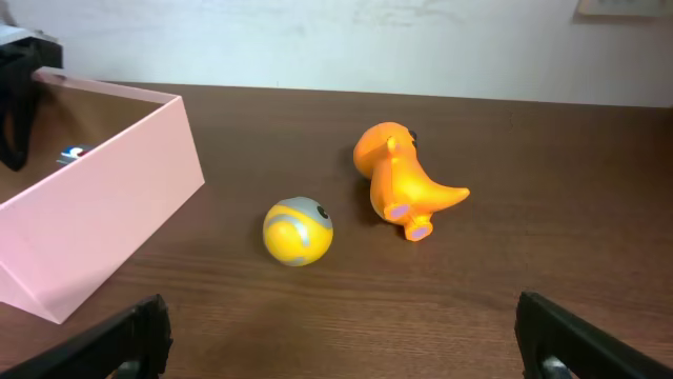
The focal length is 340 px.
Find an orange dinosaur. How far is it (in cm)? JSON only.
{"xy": [405, 184], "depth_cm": 30.9}
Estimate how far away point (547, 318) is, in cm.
7.7
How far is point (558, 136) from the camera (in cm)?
49.2
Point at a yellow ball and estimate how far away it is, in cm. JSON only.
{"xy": [298, 232], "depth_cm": 27.7}
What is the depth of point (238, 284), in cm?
28.1
